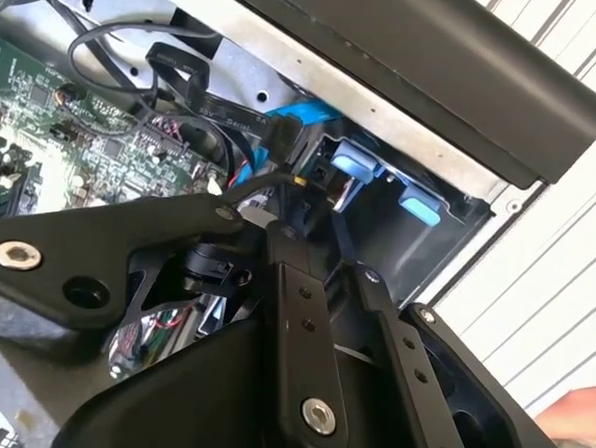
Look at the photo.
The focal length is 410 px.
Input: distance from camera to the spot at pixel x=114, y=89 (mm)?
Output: Estimated at 282 millimetres.
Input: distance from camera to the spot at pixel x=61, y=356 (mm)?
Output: Estimated at 65 millimetres.
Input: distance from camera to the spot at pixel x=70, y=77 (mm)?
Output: Estimated at 285 millimetres.
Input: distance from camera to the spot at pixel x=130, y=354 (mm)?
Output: Estimated at 291 millimetres.
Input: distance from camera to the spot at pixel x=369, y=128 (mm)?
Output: Estimated at 136 millimetres.
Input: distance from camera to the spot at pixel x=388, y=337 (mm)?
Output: Estimated at 95 millimetres.
